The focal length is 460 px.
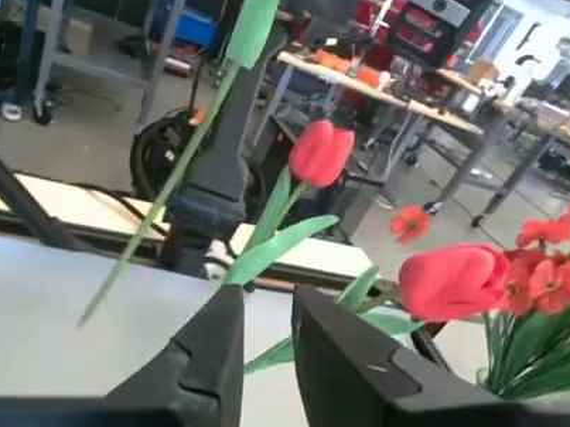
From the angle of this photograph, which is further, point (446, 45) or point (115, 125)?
point (115, 125)

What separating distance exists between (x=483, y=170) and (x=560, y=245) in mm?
3885

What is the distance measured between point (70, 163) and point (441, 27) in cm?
214.6

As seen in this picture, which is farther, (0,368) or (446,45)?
(0,368)

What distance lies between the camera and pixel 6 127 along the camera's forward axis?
6.815ft

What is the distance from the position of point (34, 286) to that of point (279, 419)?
0.288 m

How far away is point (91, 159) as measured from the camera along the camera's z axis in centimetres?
220.0

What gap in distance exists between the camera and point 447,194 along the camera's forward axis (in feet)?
12.343

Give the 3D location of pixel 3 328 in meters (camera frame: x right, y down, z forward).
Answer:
(-0.264, 0.108, 0.393)

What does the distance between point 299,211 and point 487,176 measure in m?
2.229

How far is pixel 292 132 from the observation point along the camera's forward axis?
7.648 feet

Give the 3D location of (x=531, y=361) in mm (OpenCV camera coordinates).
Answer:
(210, 128, 421)

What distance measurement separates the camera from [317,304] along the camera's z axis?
93 mm

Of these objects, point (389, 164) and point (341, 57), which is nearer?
point (341, 57)

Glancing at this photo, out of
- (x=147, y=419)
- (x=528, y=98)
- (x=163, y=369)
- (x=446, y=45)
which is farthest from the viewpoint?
(x=528, y=98)

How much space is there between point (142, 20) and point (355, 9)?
10.229 feet

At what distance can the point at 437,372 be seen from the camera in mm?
69

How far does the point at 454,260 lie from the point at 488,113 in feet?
11.973

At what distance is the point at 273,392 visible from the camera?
488mm

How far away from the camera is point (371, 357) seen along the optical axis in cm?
7.2

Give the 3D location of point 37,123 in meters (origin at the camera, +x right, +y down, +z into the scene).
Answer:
(-1.299, -0.474, 2.246)

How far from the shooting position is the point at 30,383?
0.368 metres

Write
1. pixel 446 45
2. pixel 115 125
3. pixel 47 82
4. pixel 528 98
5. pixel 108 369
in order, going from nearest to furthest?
pixel 446 45 → pixel 108 369 → pixel 47 82 → pixel 115 125 → pixel 528 98
